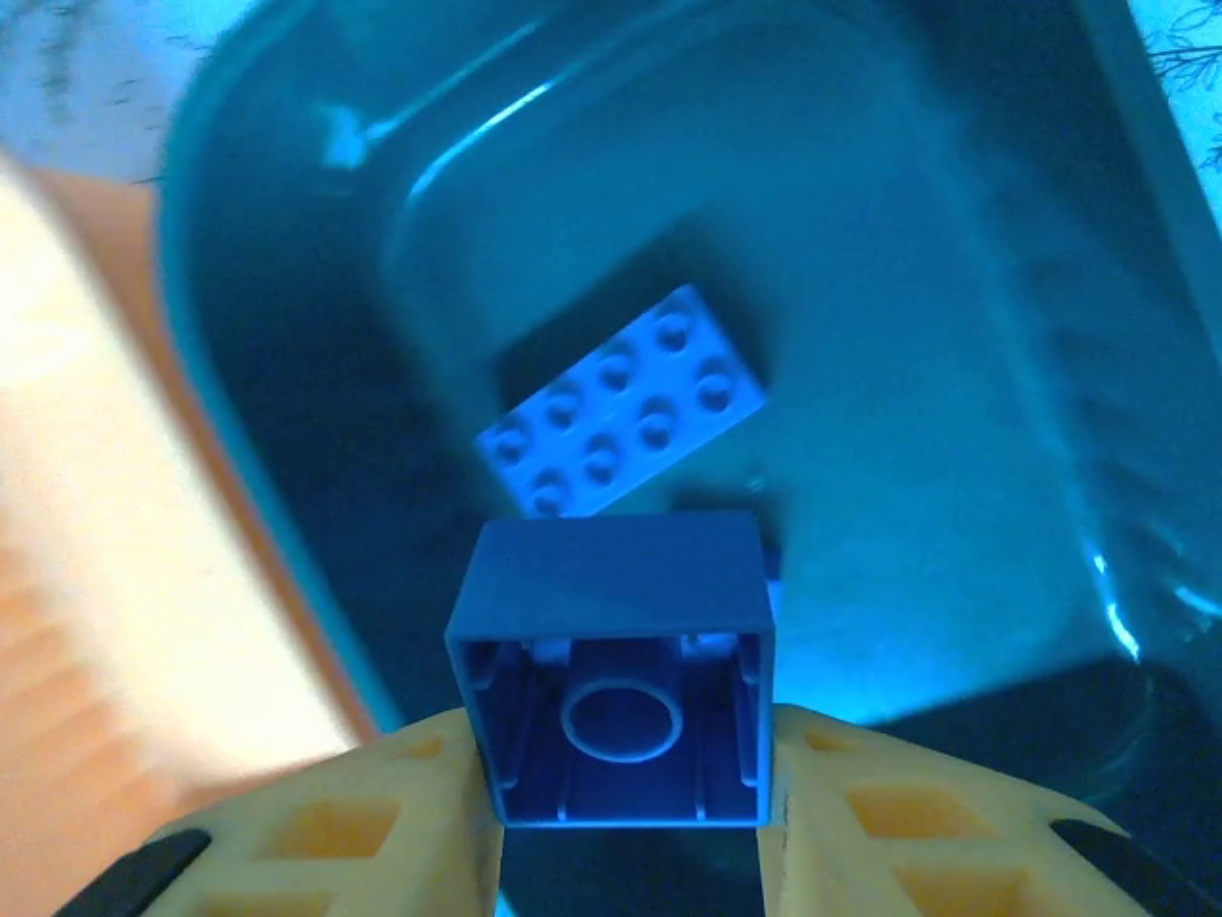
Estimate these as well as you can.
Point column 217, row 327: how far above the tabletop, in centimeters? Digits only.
5.3

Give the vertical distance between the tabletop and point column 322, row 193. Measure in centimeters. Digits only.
2.3

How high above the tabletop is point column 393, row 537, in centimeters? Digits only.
3.2

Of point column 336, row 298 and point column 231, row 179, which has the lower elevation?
point column 336, row 298

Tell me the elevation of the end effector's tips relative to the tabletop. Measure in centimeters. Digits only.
10.6

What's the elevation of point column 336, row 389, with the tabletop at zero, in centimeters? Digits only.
2.8

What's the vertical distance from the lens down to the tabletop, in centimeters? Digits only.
18.5

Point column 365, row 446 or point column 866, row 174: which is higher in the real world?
point column 365, row 446

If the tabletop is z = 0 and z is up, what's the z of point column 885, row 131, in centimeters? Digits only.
0.0

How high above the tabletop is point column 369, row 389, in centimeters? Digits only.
1.7

